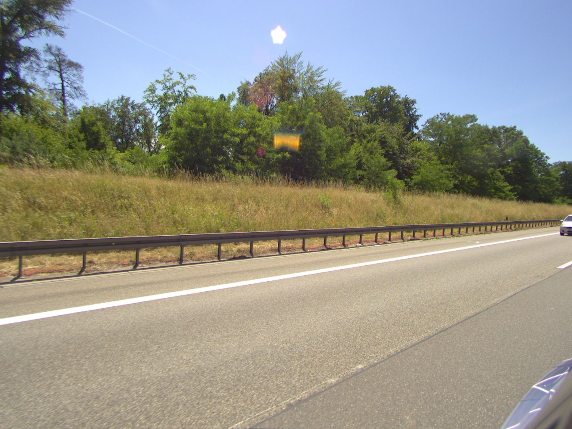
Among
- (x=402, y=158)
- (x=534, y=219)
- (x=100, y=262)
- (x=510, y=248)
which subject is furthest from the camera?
(x=402, y=158)

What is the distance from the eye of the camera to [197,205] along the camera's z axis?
14.4m

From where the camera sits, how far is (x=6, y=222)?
30.7 ft

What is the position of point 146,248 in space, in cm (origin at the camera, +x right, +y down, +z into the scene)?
(-443, 103, 1093)

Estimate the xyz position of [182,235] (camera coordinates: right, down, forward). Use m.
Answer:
(-3.03, 0.57, 10.13)

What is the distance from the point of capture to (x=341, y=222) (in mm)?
18704

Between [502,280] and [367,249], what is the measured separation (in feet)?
21.9

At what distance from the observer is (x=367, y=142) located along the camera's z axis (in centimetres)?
4631

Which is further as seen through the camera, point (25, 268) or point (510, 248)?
point (510, 248)

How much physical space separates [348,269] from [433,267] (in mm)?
2366

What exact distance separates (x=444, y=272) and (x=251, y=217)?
8055 mm

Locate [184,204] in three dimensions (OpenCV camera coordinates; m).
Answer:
(-3.95, -0.38, 13.56)

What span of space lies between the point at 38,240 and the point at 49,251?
1.13 ft

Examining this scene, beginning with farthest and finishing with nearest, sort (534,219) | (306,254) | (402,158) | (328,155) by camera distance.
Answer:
(402,158)
(534,219)
(328,155)
(306,254)

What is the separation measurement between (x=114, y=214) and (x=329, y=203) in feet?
39.1

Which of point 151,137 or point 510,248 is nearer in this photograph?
point 510,248

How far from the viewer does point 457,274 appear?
8.85m

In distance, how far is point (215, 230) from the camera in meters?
13.3

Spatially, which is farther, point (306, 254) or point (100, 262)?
point (306, 254)

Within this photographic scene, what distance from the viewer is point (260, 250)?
12536 mm

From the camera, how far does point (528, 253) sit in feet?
44.6

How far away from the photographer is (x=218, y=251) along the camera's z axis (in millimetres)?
11429

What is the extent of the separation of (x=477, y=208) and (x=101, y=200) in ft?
110
